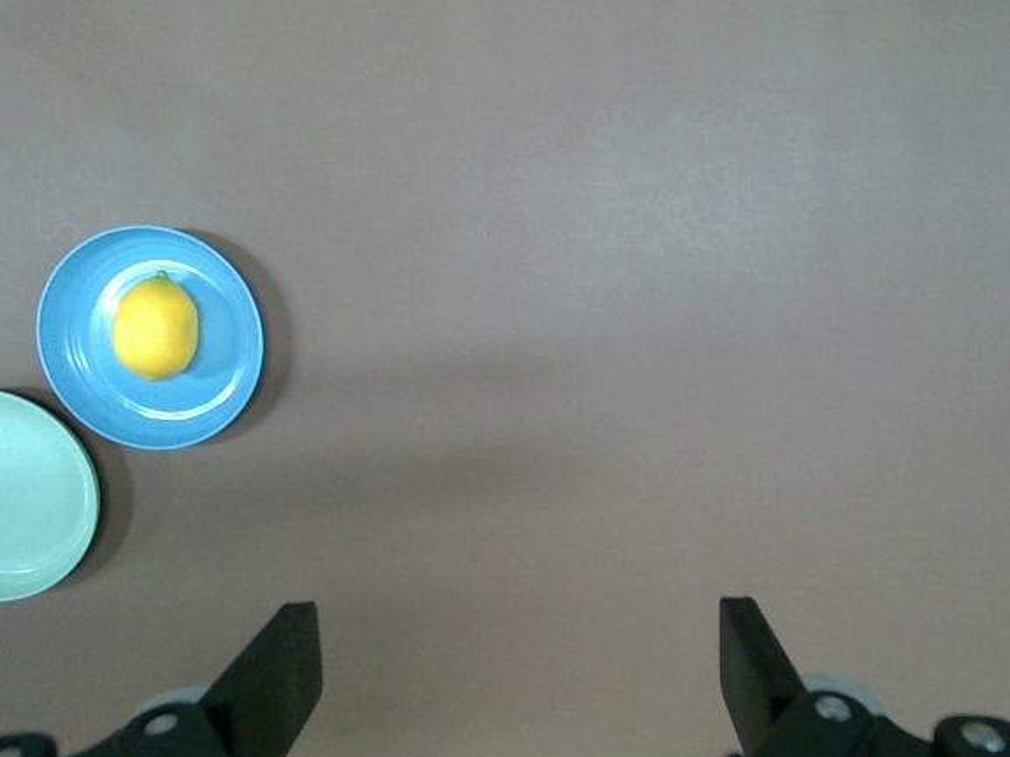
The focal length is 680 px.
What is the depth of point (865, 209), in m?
0.600
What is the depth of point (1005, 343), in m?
0.615
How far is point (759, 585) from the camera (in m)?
0.648
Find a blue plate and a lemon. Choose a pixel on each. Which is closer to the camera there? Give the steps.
Blue plate: at (230, 378), depth: about 61.3 cm
Lemon: at (155, 327), depth: about 55.4 cm
Comparison: 55.4 < 61.3
Closer: lemon
